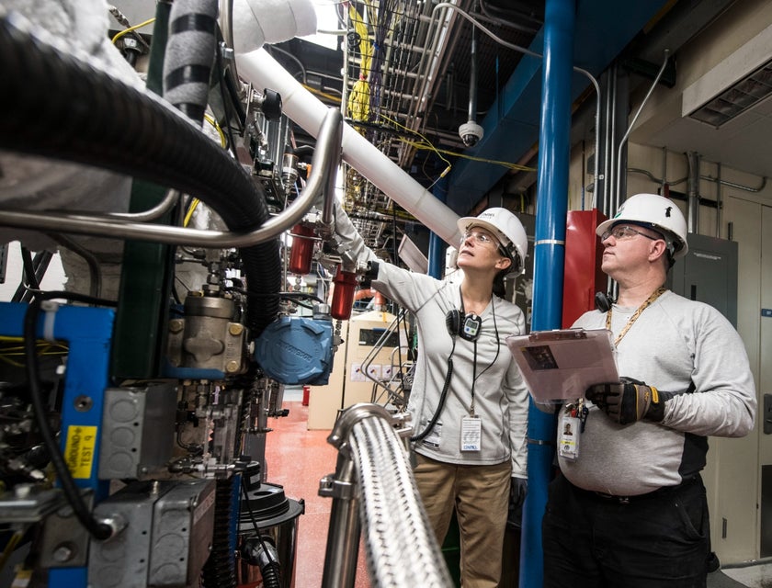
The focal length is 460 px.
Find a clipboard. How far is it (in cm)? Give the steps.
Location: (564, 361)
Edges: (516, 363), (615, 359)
Span in the image = √((615 − 516)² + (363 − 359)²) = 99 px
Physical span ≈ 24.8 cm
Depth = focal length × physical span ÷ span in the image = 460 × 24.8 ÷ 99 = 115.2 cm
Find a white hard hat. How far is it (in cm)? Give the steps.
Location: (653, 220)
Edges: (619, 208), (686, 231)
Span in the image = √((686 − 619)² + (231 − 208)²) = 71 px
Physical span ≈ 20.9 cm
Depth = focal length × physical span ÷ span in the image = 460 × 20.9 ÷ 71 = 135.4 cm
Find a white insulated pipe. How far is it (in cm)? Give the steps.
Location: (350, 144)
Edges: (240, 54), (460, 236)
Span in the image = √((460 − 240)² + (236 − 54)²) = 286 px
Physical span ≈ 137.9 cm
Depth = focal length × physical span ÷ span in the image = 460 × 137.9 ÷ 286 = 221.8 cm
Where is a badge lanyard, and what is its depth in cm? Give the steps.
Location: (578, 407)
Edges: (560, 453), (661, 286)
Span in the image = √((661 − 560)² + (453 − 286)²) = 195 px
Physical span ≈ 53.6 cm
Depth = focal length × physical span ÷ span in the image = 460 × 53.6 ÷ 195 = 126.4 cm
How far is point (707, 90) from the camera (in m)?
1.720
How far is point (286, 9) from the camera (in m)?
1.149
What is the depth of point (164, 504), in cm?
73.8
